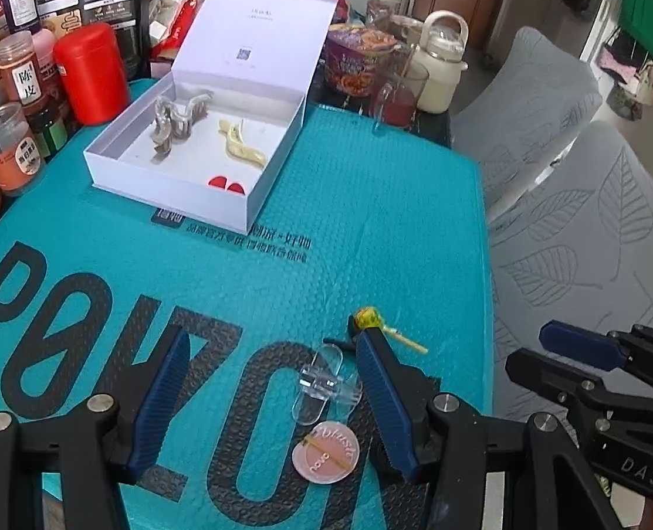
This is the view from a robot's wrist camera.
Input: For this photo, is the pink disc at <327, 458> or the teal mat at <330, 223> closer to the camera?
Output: The pink disc.
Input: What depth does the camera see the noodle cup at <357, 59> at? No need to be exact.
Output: ~22 in.
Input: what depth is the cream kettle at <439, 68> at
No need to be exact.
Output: ~22 in.
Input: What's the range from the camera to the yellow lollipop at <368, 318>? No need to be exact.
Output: ~13 in.
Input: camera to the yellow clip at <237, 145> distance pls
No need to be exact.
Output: ~18 in.
